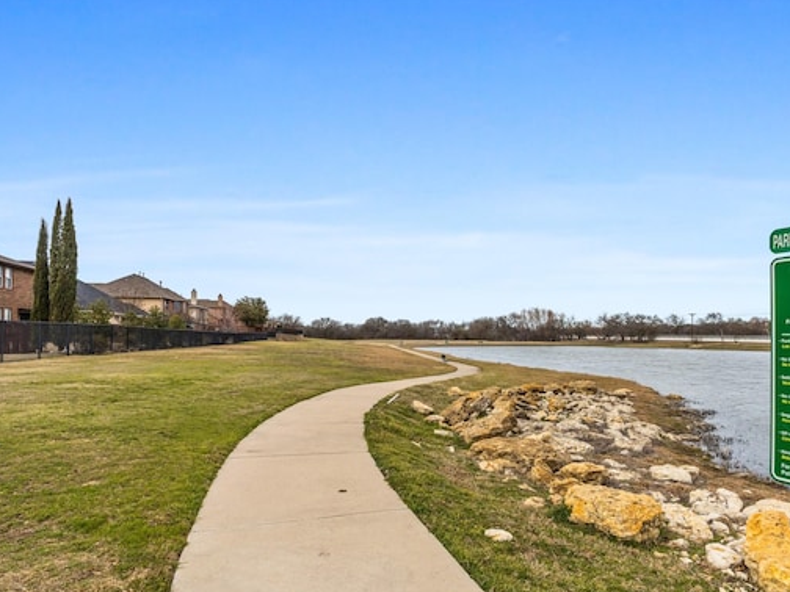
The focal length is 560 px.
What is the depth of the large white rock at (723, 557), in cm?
557.0
